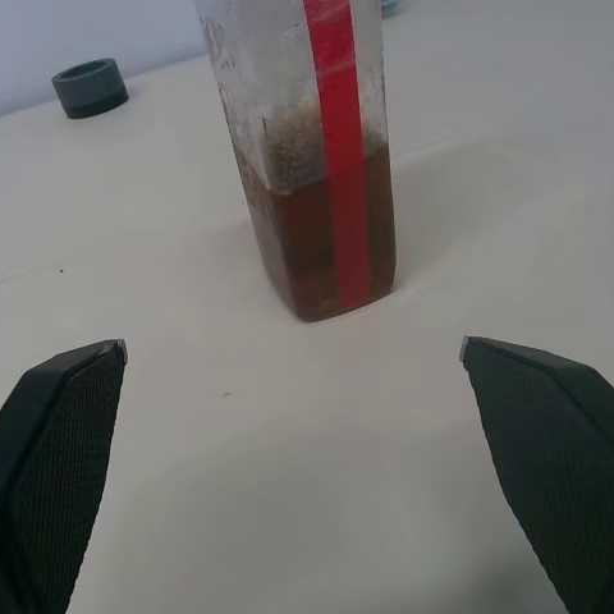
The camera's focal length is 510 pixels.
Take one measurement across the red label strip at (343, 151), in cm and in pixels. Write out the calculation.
Physical span ≈ 1.2 cm
Edge pixels: (325, 154), (362, 149)
Span in the image = √((362 - 325)² + (154 - 149)²) = 37 px
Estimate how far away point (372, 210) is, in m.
0.180
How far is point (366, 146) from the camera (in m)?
0.166
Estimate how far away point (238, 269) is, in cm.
24.5
